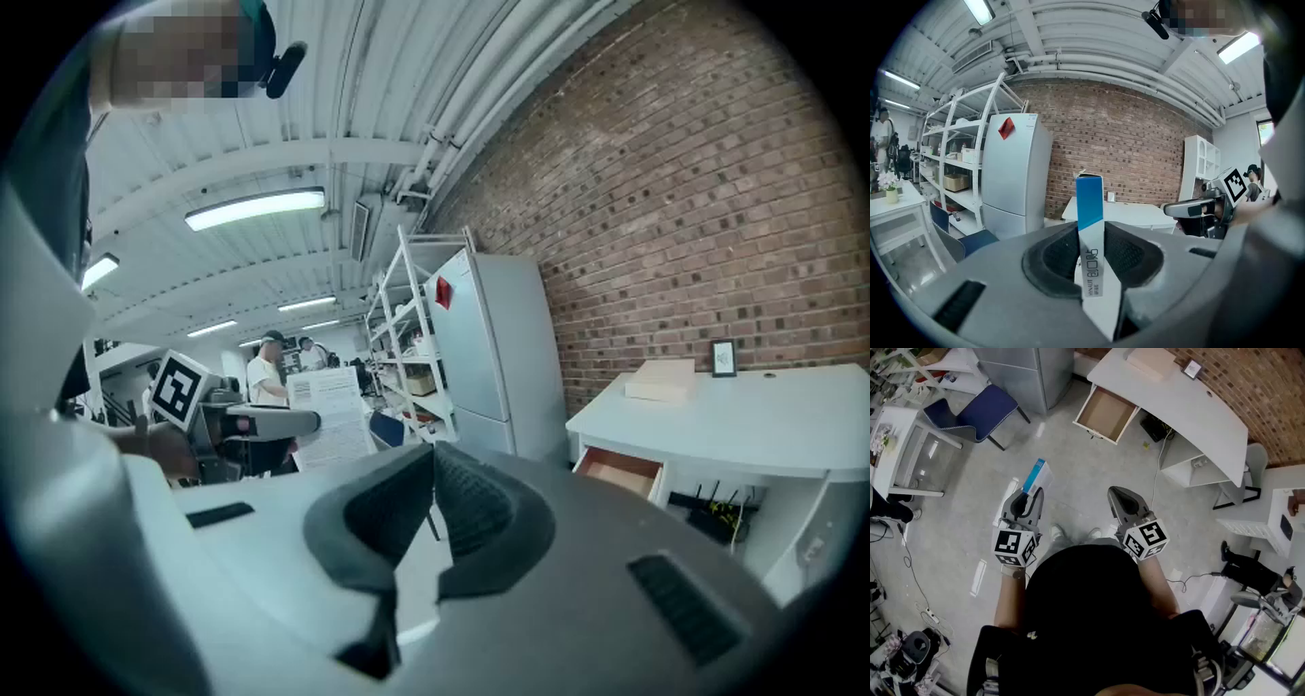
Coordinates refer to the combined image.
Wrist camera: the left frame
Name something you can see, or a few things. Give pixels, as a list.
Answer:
- drawer [618, 473]

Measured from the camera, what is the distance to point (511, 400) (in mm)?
944

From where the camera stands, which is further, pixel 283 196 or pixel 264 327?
pixel 264 327

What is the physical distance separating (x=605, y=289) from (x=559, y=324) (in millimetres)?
350

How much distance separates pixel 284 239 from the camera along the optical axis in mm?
2173

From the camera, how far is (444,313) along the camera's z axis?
3.827 feet

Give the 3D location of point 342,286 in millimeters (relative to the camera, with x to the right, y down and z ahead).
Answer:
(-1998, -1225, 4133)

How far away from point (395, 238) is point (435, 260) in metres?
1.045

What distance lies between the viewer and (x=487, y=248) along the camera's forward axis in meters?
1.539

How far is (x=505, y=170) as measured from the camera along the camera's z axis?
114.9 cm

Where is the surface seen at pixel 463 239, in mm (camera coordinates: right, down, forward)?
(239, -847, 1582)

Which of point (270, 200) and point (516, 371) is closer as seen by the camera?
point (516, 371)

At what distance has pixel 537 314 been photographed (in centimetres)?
107.1

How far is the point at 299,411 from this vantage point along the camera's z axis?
204 mm

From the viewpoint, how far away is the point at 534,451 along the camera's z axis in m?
1.004

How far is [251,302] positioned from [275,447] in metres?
4.781

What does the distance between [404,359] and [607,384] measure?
1679 millimetres

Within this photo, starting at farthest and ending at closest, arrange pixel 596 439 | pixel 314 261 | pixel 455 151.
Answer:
pixel 314 261
pixel 455 151
pixel 596 439
